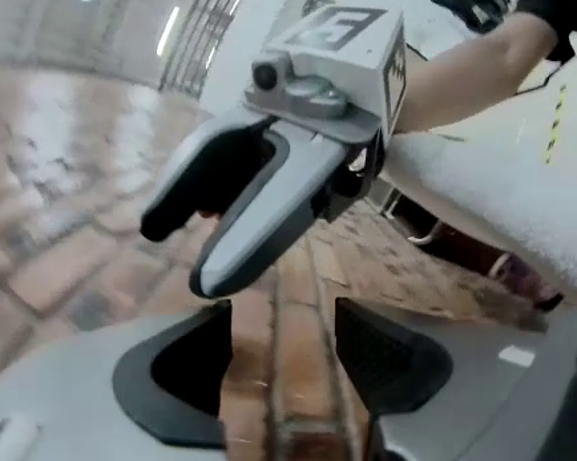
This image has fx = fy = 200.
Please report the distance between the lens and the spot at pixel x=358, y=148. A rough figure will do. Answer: Around 108 millimeters.
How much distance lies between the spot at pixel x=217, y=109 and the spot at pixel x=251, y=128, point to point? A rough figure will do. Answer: Around 3550 millimeters.
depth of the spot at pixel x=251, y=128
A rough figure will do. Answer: Around 124 millimeters.
